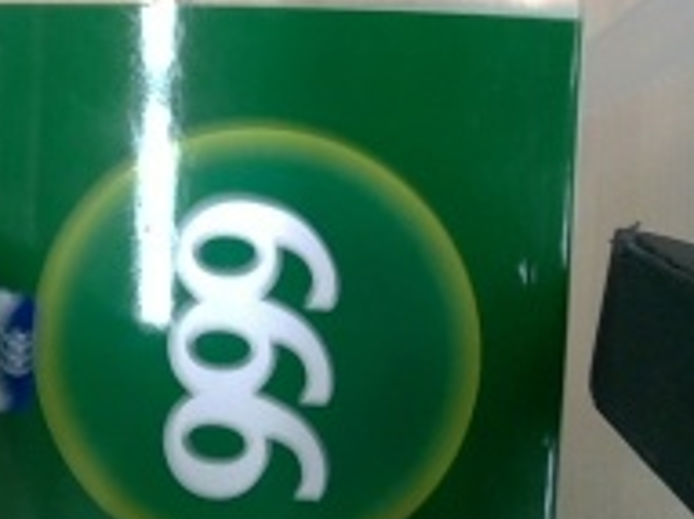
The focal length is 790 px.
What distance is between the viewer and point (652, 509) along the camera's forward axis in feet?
0.613

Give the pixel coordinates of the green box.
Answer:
[270,335]

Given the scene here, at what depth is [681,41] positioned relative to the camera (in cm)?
18.8

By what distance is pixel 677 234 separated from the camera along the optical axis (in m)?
0.188

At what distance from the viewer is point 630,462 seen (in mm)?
187
